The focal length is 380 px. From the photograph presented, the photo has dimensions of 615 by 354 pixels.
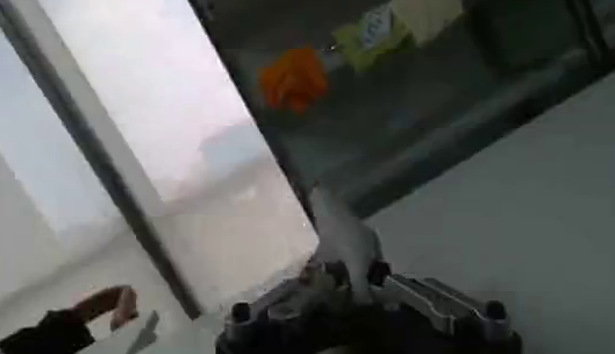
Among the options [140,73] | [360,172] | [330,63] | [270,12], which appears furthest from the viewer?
[140,73]

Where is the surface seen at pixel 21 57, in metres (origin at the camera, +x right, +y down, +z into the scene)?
(-1.148, -0.480, 1.593)

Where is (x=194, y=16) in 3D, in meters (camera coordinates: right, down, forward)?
(-0.458, -0.653, 1.578)

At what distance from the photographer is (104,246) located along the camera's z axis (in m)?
1.730

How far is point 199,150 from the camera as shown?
167.1 centimetres

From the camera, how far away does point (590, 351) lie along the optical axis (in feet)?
0.707

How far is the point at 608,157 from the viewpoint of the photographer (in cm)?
38.8

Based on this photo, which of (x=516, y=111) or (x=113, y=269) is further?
(x=113, y=269)

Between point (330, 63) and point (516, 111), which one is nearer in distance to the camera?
point (330, 63)

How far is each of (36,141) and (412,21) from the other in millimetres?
1568

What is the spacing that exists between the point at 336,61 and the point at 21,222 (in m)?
1.521

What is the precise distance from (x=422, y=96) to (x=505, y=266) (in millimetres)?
1263

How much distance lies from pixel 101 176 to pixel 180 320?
2.401ft

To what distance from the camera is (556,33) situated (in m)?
1.150

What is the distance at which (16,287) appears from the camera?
1.724 meters

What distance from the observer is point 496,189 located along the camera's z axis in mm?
464

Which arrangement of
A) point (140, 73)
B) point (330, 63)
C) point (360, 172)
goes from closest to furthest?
point (330, 63) < point (360, 172) < point (140, 73)

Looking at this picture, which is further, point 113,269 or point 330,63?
point 113,269

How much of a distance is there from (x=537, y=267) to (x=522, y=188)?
0.518 feet

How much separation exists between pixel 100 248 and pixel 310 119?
1.096 m

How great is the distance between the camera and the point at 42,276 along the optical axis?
1.728 meters

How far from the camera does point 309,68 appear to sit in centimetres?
107.1

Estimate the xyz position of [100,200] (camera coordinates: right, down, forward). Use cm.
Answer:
(-89.0, 10.2, 170.1)
